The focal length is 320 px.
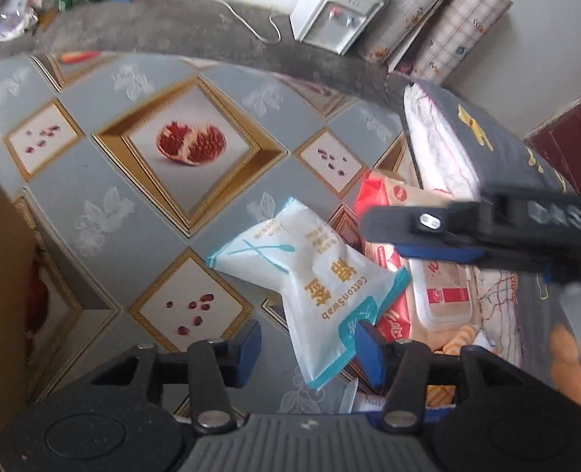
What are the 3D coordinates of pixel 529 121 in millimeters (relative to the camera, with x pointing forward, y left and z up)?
(1739, -1725, 880)

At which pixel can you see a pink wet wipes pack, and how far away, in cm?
[437, 285], 22.3 cm

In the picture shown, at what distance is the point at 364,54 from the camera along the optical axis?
134.4cm

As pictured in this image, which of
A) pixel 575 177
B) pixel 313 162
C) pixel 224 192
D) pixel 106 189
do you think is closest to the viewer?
pixel 106 189

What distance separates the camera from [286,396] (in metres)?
0.193

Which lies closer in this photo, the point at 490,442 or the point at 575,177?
the point at 490,442

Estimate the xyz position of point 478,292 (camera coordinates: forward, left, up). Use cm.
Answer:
(23.3, -15.9, -4.6)

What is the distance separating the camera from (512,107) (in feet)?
5.421

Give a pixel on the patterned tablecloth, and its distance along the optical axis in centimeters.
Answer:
(135, 227), 20.4 centimeters

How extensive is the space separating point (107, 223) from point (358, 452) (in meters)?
0.210

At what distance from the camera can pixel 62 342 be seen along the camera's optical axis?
153 mm

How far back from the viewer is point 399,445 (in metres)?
0.049

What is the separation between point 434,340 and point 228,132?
241 mm

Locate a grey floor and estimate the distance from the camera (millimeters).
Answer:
(177, 22), 1010 millimeters

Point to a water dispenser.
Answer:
(339,9)

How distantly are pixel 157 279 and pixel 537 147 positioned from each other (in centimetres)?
260.1

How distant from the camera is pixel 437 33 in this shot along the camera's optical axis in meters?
1.176

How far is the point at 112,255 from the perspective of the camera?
189mm

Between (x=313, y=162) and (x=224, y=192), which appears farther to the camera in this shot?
(x=313, y=162)

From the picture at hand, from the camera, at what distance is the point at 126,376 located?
80 mm

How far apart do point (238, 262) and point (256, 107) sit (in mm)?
168
